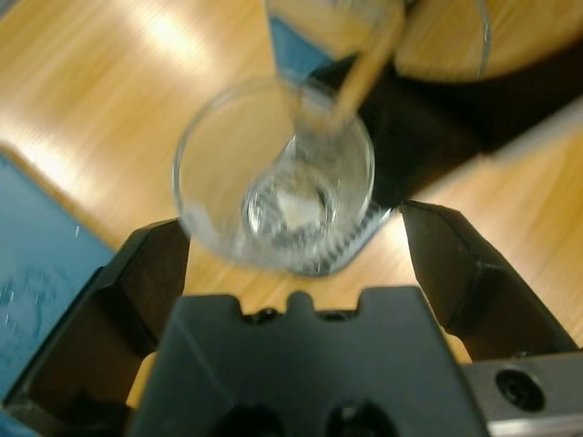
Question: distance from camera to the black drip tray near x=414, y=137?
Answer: 9.2cm.

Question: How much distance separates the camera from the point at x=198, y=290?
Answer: 20.0cm.

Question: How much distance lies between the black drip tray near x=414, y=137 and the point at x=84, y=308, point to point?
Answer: 10.8cm.

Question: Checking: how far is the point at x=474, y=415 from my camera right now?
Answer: 3.8cm.

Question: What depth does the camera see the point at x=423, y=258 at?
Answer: 10.3cm.

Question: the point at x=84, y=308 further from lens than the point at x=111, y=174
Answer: No.

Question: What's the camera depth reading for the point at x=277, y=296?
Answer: 19.6cm.

